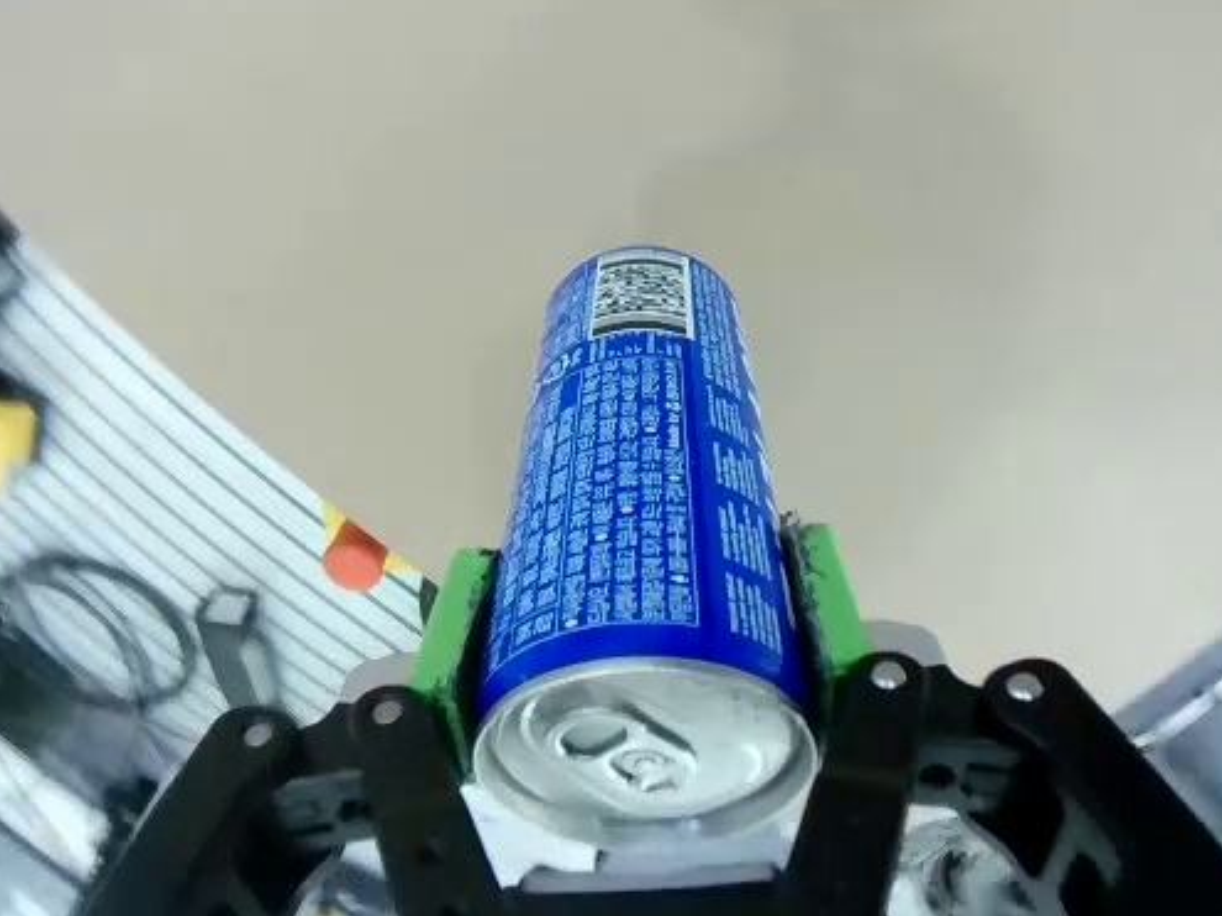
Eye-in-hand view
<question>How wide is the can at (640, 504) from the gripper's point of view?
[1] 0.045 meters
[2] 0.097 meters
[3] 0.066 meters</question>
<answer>1</answer>
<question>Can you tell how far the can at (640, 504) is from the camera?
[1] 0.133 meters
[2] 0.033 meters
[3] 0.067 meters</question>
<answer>1</answer>
